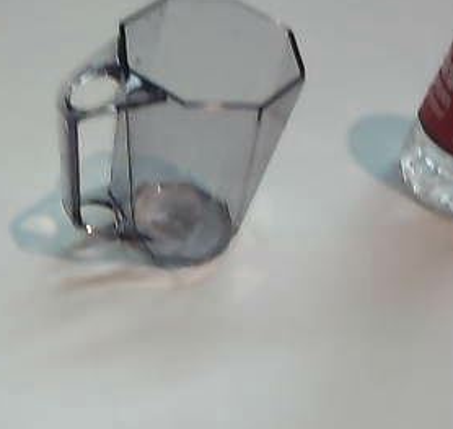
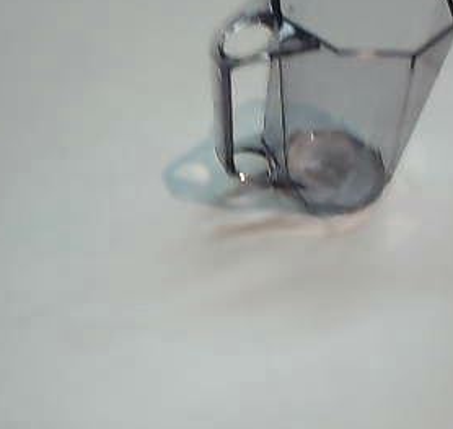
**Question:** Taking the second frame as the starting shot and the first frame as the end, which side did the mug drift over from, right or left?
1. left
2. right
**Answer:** 2

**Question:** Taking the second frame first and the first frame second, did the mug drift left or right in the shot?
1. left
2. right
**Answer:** 1

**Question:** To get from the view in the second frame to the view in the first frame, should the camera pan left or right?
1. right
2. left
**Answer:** 1

